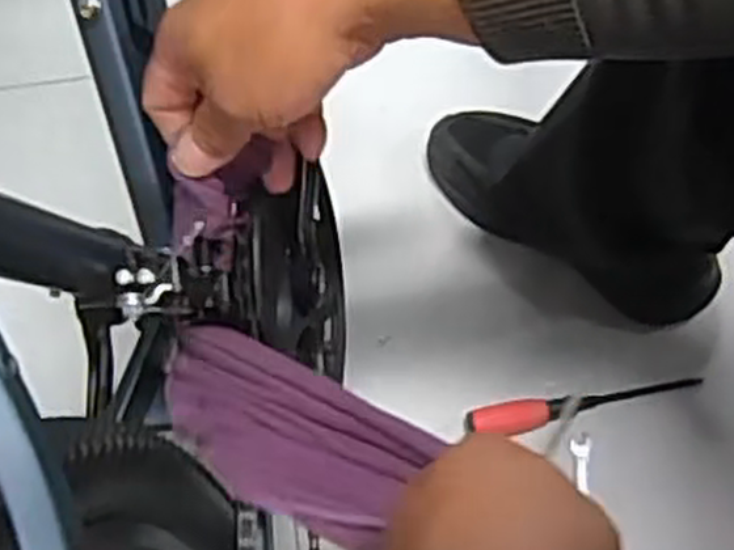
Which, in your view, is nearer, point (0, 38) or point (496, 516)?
point (496, 516)

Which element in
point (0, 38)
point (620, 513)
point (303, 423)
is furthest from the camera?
point (0, 38)

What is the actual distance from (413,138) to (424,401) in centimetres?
25.2

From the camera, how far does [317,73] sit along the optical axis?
0.449 meters

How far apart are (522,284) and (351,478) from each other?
476 millimetres

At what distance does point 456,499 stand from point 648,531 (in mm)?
515

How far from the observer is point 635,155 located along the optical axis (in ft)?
2.122

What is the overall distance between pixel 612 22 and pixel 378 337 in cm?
50.8

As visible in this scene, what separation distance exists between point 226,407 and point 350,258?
17.29 inches

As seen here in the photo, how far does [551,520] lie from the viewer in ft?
1.122

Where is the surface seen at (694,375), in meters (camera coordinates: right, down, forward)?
(0.274, 0.084, 0.872)

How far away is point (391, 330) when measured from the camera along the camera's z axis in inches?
35.48

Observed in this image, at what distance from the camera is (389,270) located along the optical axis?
93.1cm

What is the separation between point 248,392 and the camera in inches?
19.51

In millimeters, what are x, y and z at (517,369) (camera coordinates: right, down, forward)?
(127, 80, 881)

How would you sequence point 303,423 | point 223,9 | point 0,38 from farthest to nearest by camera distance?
point 0,38 > point 303,423 > point 223,9

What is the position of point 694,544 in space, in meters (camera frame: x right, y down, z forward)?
(0.255, 0.210, 0.809)

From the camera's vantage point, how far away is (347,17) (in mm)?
431

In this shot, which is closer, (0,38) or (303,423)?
(303,423)

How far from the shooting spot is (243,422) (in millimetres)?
495

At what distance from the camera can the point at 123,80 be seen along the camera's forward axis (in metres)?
0.535

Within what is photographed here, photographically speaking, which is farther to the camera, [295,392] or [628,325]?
[628,325]

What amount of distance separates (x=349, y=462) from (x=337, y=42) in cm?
19.0
